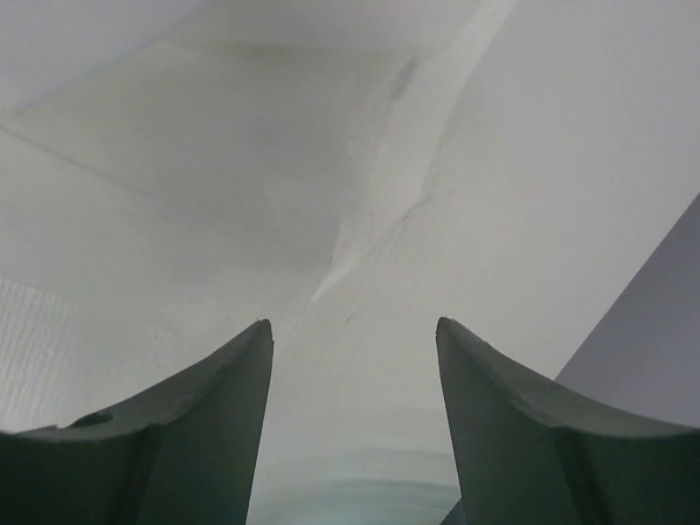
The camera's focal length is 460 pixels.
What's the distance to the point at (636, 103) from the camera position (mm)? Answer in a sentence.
Along the camera's viewing axis, the point at (636, 103) is 245 millimeters out.
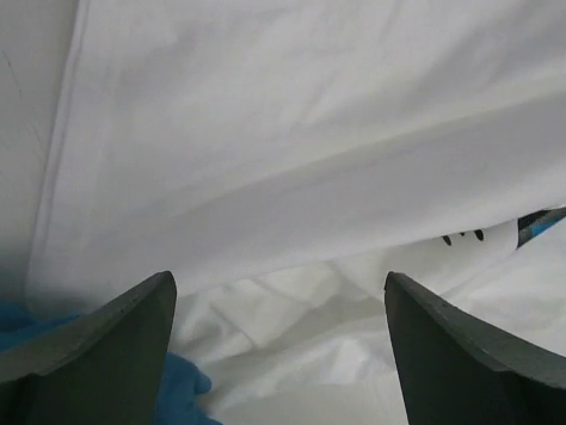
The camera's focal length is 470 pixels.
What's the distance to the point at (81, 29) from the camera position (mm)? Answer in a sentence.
Along the camera's viewing axis, the point at (81, 29) is 232 millimeters out.
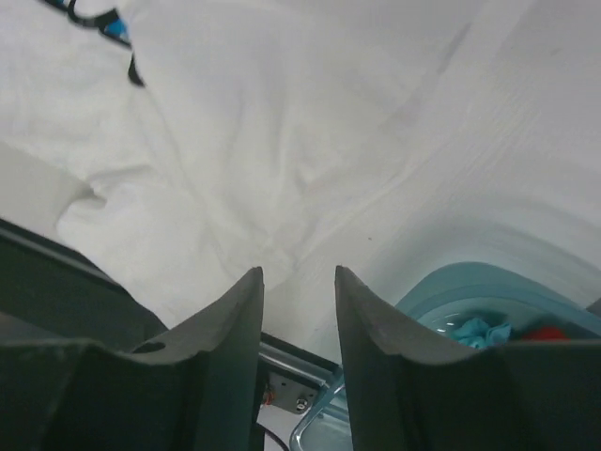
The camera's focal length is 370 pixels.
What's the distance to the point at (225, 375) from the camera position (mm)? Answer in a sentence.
Along the camera's viewing axis, the point at (225, 375) is 76 millimeters out.
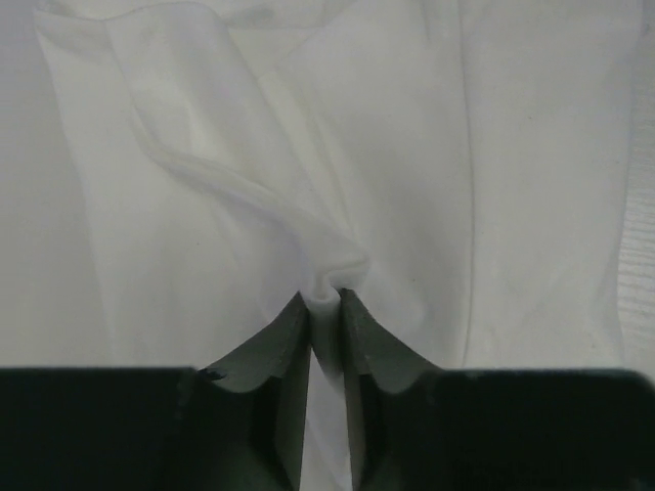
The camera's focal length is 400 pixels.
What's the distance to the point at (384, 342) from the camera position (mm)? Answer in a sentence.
Along the camera's viewing axis, the point at (384, 342) is 94 millimeters out.
